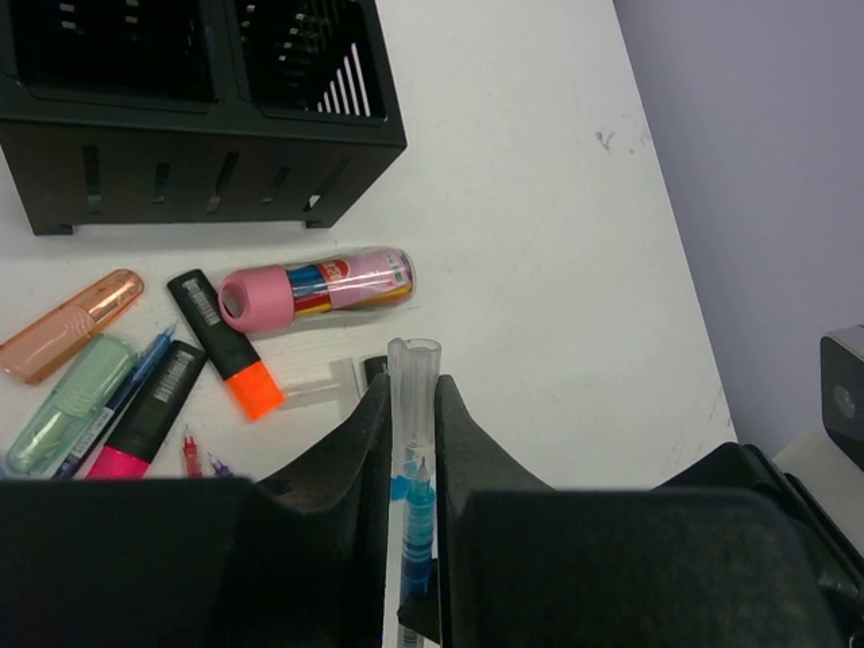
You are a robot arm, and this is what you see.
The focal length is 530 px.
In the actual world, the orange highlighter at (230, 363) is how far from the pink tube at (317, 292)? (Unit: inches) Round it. Estimated: 3 in.
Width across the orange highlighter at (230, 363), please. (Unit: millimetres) Something like 25 mm.
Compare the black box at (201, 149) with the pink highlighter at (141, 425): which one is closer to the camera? The black box is closest.
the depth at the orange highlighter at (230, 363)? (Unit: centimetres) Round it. I'd estimate 34 cm.
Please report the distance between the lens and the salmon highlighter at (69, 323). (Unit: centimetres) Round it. Its depth is about 30 cm.
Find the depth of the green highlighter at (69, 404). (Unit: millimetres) It's roughly 291 mm from the lens.
